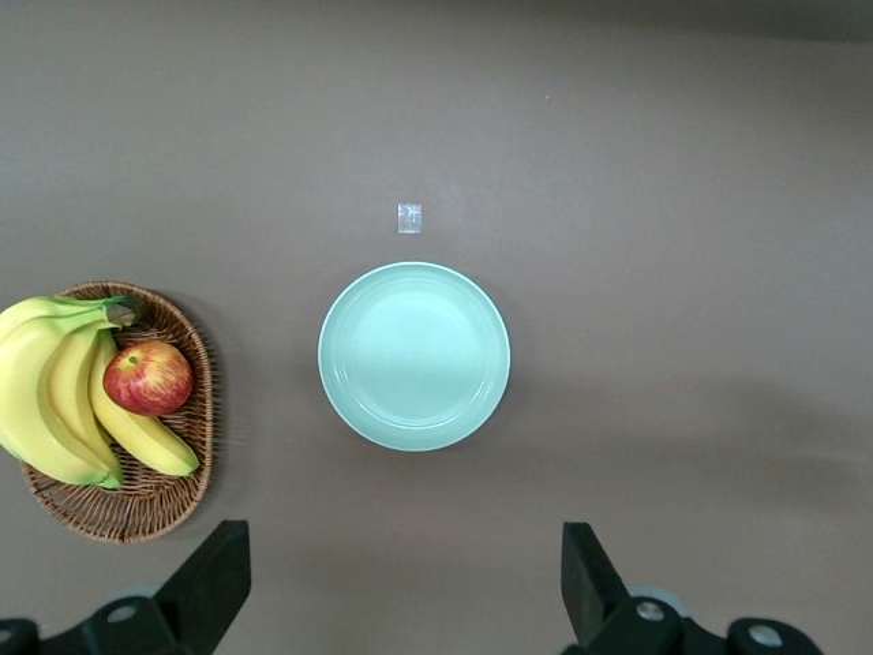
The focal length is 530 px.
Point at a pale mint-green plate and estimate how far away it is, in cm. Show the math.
Position in the image: (413, 344)
Edges: (346, 288), (481, 424)
Span in pixels = √((481 − 346)² + (424 − 288)²) = 192 px
Real span ≈ 19.7 cm
Distance = focal length × real span ÷ span in pixels = 530 × 19.7 ÷ 192 = 54.4 cm
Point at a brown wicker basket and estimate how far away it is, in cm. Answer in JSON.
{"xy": [153, 501], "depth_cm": 57.9}
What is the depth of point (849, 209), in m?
0.54
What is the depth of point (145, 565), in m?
0.60
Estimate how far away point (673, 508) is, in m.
0.58
